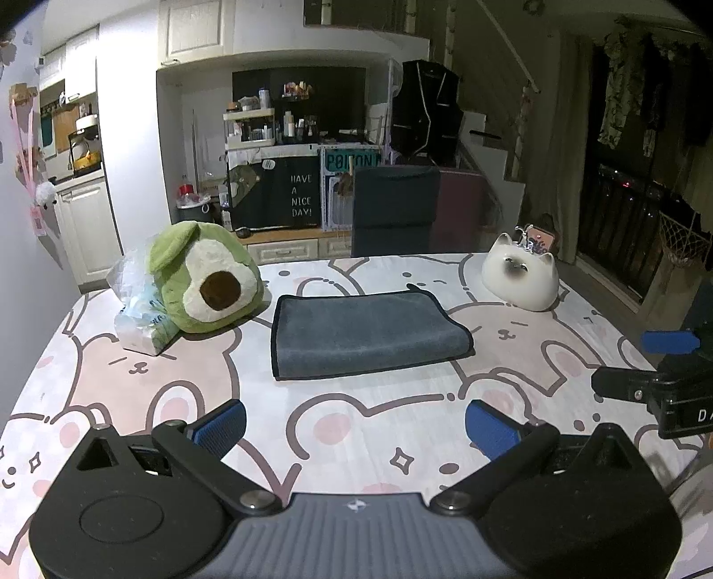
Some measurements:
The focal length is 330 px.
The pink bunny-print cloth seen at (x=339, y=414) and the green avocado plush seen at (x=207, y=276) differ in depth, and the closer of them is the pink bunny-print cloth.
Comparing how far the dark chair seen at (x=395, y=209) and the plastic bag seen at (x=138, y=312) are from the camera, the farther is the dark chair.
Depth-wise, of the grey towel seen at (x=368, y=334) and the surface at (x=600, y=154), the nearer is the grey towel seen at (x=368, y=334).
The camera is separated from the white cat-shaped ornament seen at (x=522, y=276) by 590 millimetres.
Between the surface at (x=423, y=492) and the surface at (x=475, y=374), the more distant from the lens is the surface at (x=475, y=374).
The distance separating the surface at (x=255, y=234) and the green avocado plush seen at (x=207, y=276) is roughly 1836 millimetres.
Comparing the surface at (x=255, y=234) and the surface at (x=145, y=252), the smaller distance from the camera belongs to the surface at (x=145, y=252).
